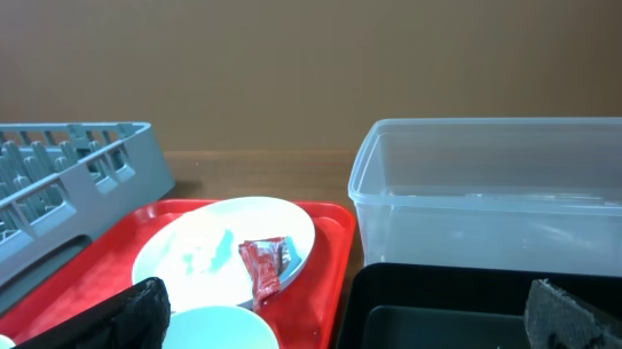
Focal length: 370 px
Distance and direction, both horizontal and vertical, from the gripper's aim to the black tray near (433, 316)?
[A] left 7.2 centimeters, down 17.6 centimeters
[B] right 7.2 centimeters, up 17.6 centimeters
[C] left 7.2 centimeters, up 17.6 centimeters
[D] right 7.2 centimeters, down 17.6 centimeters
D
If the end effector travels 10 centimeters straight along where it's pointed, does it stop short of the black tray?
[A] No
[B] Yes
B
